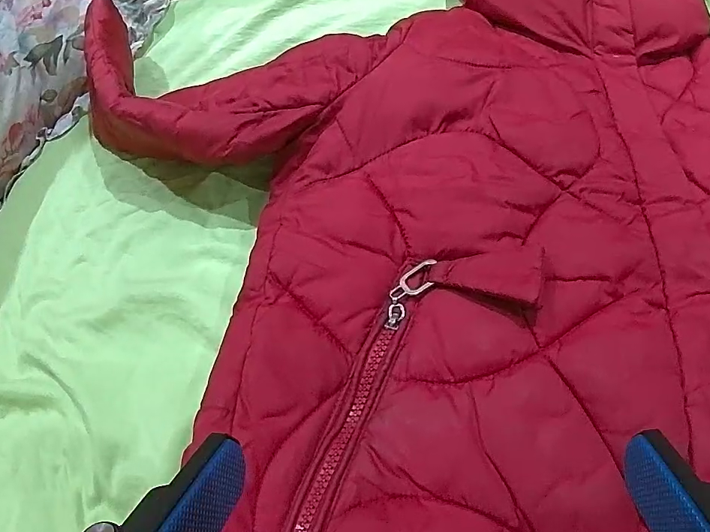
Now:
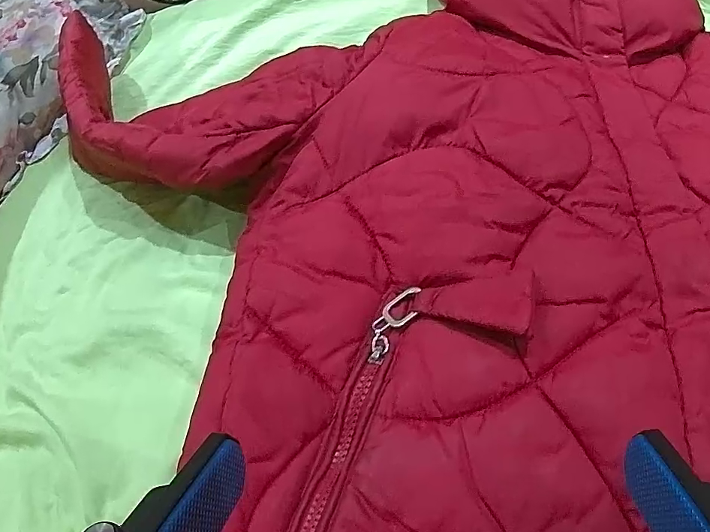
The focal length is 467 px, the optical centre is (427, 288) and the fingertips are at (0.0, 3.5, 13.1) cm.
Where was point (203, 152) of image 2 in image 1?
[231, 128]
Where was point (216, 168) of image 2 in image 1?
[243, 143]
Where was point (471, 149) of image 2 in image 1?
[487, 135]
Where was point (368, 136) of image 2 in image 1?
[389, 120]
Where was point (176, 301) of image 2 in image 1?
[196, 271]
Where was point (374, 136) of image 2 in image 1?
[395, 120]
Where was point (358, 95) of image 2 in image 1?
[380, 82]
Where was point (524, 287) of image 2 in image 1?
[535, 262]
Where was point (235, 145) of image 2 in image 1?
[262, 123]
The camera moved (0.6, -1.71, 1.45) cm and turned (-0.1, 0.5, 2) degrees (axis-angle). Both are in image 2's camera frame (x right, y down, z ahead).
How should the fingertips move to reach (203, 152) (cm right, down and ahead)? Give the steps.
In image 1: (231, 128)
Lens distortion: too large to triangulate
Estimated depth ≈ 29.3 cm
Right of the camera ≈ -15.8 cm
Down from the camera ≈ -9.6 cm
From the fingertips = (right, down, depth) − fingertips = (-15.8, -9.6, 29.3) − (0.0, 3.5, 13.1) = (-15.8, -13.1, 16.2) cm
Between the fingers? no
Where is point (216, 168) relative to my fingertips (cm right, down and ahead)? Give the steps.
In image 1: (243, 143)
Lens distortion: significant, but it mostly cancels in the depth
Corrected for the turn = (243, 143) rotated by (0.1, -0.5, -2) degrees = (233, 148)
Parallax in y = 148 − 168 = -20 px
Pixels from centre = 148 − 288 = -140 px
Depth = (focal length × move down − pixels from centre × move ahead) ÷ parallax = (467 × (-1.71) − (-140) × 1.45) ÷ (-20) = (-798.57 − (-203)) ÷ (-20) = -595.57 ÷ (-20) = 29.8 cm
Right of the camera ≈ -14.9 cm
Down from the camera ≈ -8.5 cm
From the fingertips = (right, down, depth) − fingertips = (-14.9, -8.5, 29.8) − (0.0, 3.5, 13.1) = (-14.9, -12.0, 16.7) cm
Between the fingers? no
